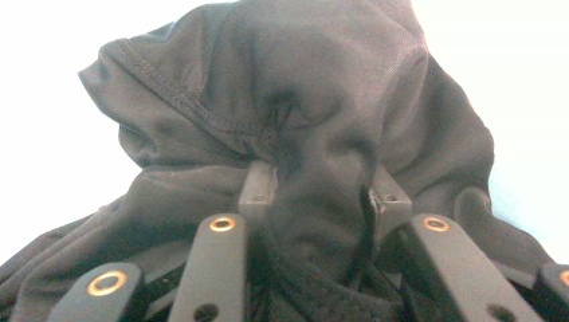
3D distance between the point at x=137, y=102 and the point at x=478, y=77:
163 millimeters
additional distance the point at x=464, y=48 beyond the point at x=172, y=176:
67 millimeters
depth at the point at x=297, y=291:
69 millimeters
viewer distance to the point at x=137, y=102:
92 millimeters
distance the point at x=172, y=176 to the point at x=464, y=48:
160 millimeters
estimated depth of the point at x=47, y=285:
78 millimeters
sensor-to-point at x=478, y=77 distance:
152 millimeters
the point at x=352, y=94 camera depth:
82 millimeters
